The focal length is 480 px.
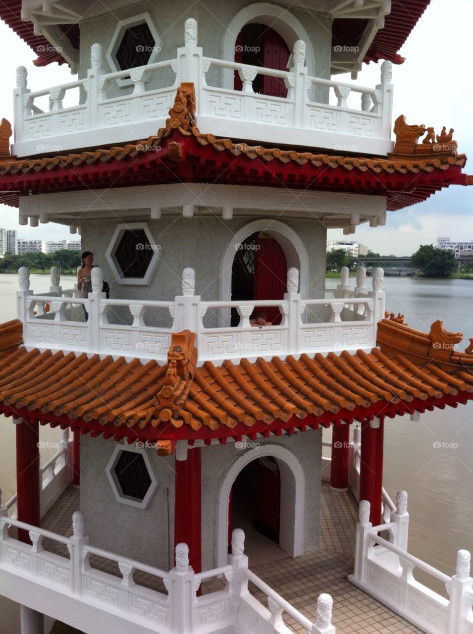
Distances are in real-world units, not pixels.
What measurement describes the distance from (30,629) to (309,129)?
9.88m

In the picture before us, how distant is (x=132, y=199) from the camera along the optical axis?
6887 mm

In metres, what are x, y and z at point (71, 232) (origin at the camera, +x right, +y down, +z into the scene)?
(-3.73, -1.91, 10.94)

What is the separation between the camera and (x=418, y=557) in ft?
47.9

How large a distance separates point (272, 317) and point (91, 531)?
4864mm

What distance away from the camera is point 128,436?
518 cm

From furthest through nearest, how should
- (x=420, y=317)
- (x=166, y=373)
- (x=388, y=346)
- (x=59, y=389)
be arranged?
(x=420, y=317) > (x=388, y=346) > (x=59, y=389) > (x=166, y=373)

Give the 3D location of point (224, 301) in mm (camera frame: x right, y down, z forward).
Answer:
(-157, -199, 6395)

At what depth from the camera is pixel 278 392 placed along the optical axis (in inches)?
238

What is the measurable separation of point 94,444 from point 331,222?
578cm

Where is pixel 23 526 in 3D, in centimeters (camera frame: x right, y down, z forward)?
(-335, 329, 761)

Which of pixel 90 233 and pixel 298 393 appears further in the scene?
pixel 90 233

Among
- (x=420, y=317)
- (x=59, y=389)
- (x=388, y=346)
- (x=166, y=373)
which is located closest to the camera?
(x=166, y=373)

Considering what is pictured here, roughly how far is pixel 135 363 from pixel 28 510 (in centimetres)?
433

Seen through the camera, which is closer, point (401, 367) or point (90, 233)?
point (401, 367)

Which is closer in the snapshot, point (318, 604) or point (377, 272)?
point (318, 604)

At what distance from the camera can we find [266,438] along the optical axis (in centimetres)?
786

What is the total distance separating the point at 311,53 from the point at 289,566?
8493 millimetres

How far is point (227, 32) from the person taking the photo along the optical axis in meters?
7.28

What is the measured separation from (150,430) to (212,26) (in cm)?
597

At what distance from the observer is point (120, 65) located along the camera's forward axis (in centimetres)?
791

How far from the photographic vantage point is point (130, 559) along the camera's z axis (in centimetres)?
648

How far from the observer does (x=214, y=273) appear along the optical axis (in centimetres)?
743
